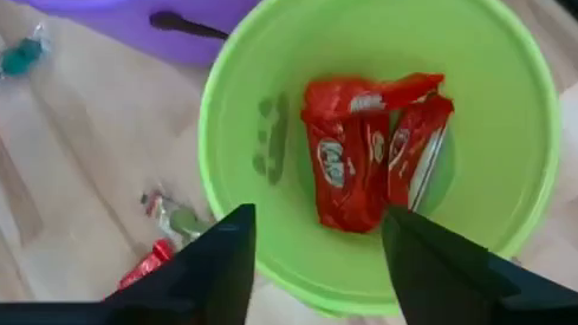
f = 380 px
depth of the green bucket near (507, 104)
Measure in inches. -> 6.7
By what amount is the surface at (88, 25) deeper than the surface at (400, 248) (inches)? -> 4.4
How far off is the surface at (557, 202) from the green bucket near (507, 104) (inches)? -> 4.3
